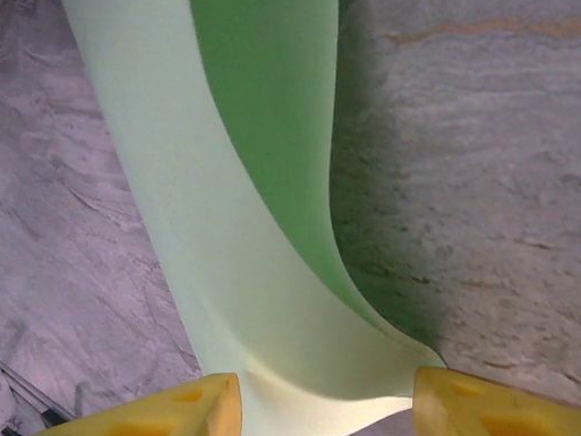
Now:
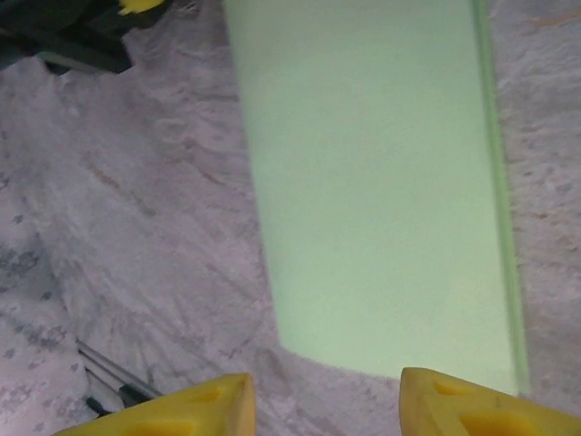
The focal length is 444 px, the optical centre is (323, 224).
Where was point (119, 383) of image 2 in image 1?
[43, 406]
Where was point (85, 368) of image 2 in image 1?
[10, 388]
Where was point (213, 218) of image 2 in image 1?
[93, 247]
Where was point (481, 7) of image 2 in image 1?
[331, 14]
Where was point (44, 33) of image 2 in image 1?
moved
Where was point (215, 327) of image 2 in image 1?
[116, 363]
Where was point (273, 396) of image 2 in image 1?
out of view
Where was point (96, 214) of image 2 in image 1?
out of view
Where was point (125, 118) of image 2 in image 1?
out of view
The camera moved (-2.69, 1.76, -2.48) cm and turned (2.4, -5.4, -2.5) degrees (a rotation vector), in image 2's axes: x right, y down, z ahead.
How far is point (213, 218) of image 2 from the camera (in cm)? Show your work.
Match in image 1: (93, 247)
Lens distortion: small
Without the rotation = (93, 247) rotated by (-2.4, 5.4, 2.5) degrees = (142, 256)
Shift in x = 142 - 213 = -71 px
Pixels from centre = 142 - 323 = -181 px
Depth = (focal length · move right - pixels from centre · move ahead) / shift = (444 · (-2.69) - (-181) · (-2.48)) / (-71) = (-1194.36 - 448.88) / (-71) = -1643.24 / (-71) = 23.1 cm
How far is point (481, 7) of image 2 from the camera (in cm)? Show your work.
Match in image 1: (331, 14)
Lens distortion: small
Without the rotation = (331, 14) rotated by (-2.4, 5.4, 2.5) degrees = (381, 36)
Shift in x = 381 - 481 = -100 px
Pixels from centre = 381 - 323 = 58 px
Depth = (focal length · move right - pixels from centre · move ahead) / shift = (444 · (-2.69) - 58 · (-2.48)) / (-100) = (-1194.36 - (-143.84)) / (-100) = -1050.52 / (-100) = 10.5 cm
